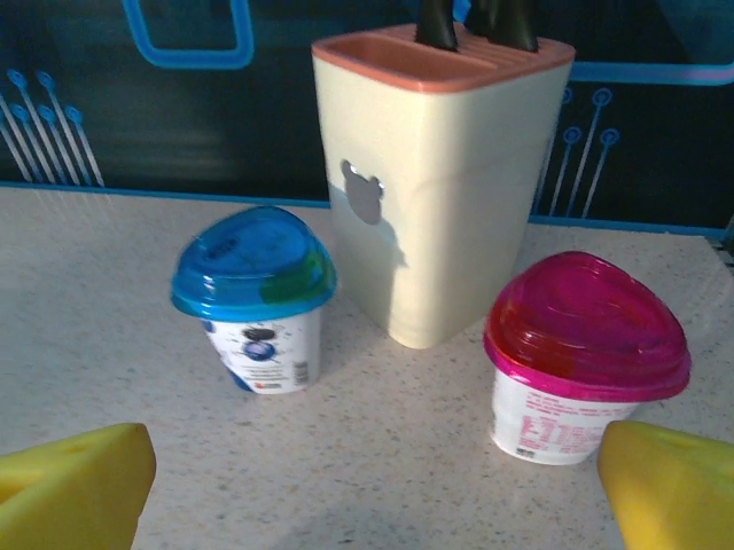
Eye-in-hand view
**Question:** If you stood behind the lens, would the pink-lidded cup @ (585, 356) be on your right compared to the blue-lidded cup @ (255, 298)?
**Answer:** yes

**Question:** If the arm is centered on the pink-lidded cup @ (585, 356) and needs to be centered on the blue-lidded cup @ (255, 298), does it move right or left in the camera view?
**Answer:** left

